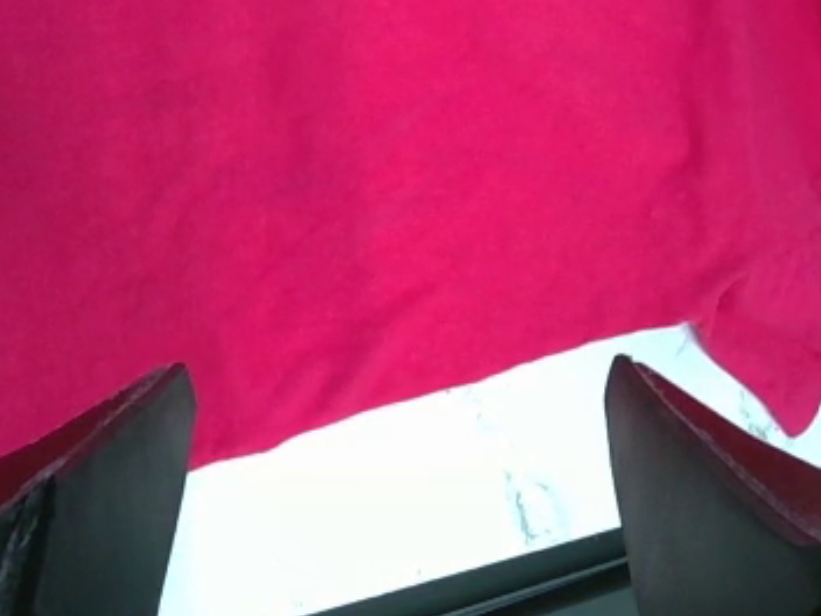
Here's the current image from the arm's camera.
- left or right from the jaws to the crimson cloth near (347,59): left
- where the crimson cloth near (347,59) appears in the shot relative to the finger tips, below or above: above
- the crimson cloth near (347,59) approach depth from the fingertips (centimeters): 17
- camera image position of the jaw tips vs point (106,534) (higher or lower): higher
